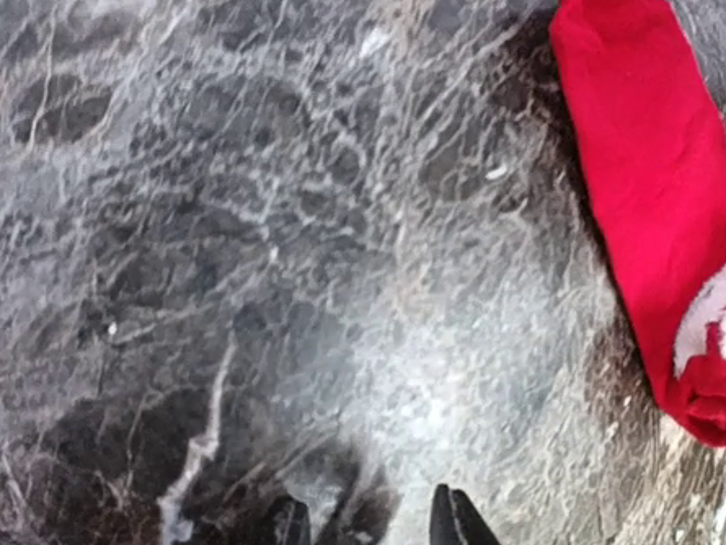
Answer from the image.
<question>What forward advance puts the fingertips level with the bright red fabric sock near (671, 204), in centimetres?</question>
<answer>6.3 centimetres.</answer>
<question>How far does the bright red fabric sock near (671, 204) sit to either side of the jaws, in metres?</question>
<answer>0.082 metres right.</answer>
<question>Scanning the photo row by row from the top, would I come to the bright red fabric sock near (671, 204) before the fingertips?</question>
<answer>Yes.</answer>
